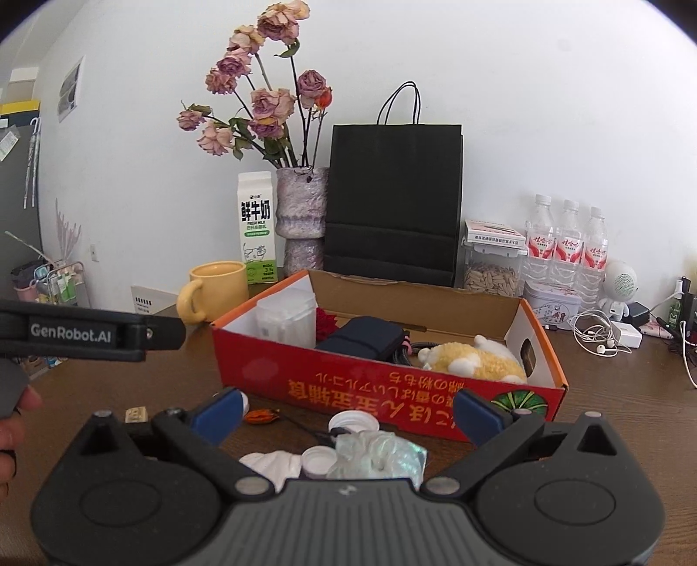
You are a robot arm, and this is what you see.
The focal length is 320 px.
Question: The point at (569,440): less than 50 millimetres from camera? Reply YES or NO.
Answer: NO

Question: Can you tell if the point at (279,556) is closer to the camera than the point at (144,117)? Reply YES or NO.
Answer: YES

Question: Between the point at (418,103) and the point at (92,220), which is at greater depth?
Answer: the point at (92,220)

